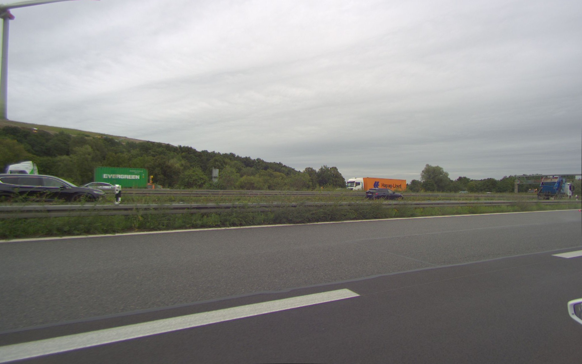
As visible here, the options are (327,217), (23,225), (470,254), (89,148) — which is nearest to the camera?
(470,254)

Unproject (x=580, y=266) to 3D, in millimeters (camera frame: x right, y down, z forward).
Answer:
(5614, 1544, 5827)

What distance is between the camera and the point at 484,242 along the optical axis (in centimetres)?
834

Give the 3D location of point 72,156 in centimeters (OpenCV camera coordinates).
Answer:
(-5472, -661, 7415)

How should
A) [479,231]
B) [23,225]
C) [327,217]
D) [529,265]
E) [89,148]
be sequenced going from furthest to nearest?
[89,148] > [327,217] > [479,231] > [23,225] > [529,265]

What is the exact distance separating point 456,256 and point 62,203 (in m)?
11.3

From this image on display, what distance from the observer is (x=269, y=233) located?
855 cm

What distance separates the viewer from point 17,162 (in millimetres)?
53016

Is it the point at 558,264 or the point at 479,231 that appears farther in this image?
the point at 479,231

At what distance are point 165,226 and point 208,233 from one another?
1.79m

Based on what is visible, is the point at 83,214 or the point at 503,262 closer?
the point at 503,262

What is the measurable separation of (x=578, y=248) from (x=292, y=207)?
8506mm

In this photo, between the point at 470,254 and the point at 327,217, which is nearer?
the point at 470,254

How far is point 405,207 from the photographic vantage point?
1547 centimetres

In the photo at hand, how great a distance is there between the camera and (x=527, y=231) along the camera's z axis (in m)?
10.5

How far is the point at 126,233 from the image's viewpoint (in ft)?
27.0

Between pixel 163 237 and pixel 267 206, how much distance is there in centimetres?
424

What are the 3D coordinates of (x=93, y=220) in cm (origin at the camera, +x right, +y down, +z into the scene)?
(-560, 98, 836)

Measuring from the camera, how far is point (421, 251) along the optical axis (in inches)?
265

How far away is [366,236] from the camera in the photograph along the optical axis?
27.7 ft

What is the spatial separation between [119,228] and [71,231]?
1.11 metres

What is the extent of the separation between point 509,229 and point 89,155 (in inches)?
3336

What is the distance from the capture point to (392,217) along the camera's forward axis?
13486 mm
